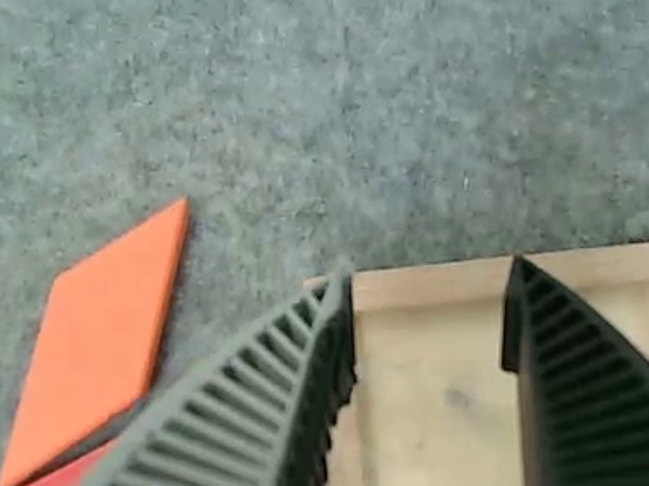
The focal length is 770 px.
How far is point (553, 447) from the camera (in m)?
0.091
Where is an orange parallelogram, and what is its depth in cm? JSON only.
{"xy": [91, 365], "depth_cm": 17.4}
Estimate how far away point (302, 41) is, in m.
0.205
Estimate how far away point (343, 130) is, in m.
0.198
